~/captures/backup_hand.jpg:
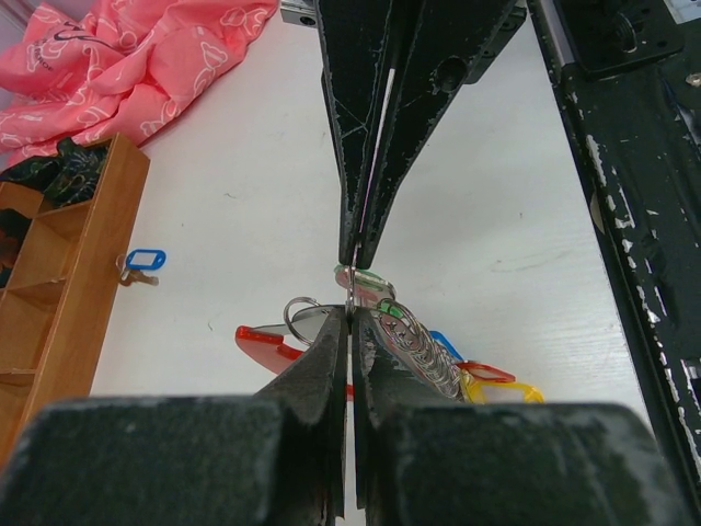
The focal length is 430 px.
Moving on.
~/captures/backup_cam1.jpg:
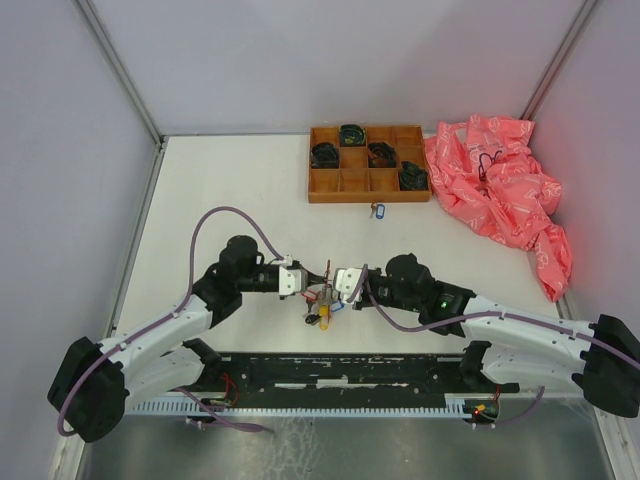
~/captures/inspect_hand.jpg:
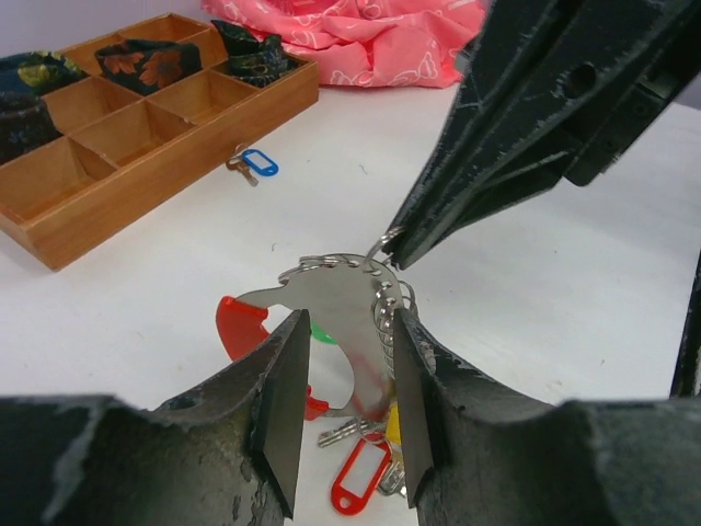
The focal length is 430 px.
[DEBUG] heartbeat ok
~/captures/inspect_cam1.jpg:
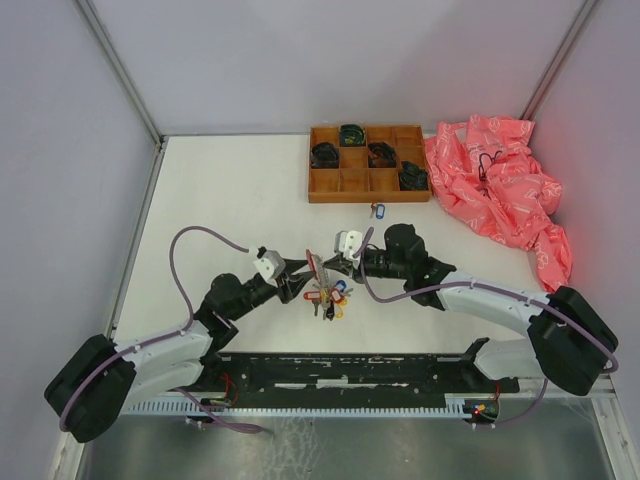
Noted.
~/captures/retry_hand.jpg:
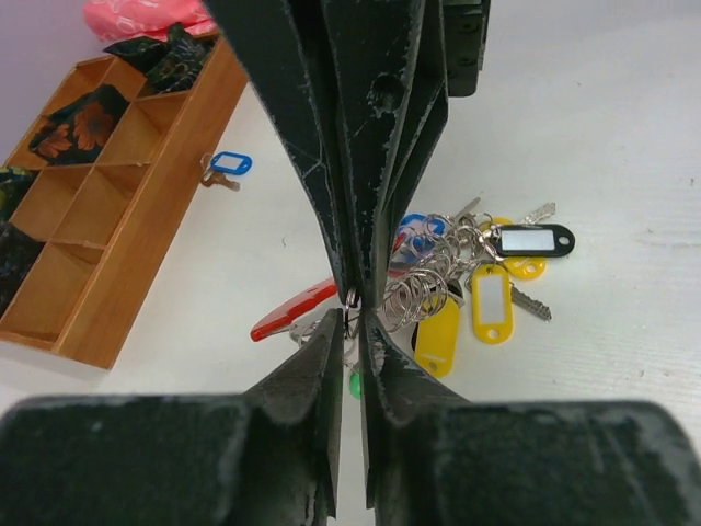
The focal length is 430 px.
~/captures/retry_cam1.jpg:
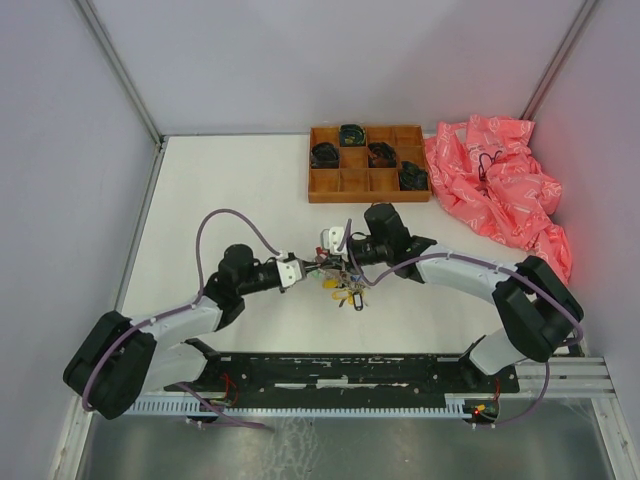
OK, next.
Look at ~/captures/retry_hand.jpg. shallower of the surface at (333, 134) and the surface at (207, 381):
surface at (333, 134)
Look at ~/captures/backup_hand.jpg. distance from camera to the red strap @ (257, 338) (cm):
18
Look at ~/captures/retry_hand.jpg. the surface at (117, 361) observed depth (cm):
34
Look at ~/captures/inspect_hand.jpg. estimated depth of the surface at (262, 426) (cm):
7
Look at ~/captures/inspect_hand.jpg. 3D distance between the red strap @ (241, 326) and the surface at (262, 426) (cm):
11
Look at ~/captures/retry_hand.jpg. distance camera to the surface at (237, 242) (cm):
35
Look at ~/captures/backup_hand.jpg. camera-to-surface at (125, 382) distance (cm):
37
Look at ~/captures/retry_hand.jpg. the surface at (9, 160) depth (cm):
48
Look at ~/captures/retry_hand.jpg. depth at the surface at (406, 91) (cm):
10
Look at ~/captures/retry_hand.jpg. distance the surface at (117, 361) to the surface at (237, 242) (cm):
13
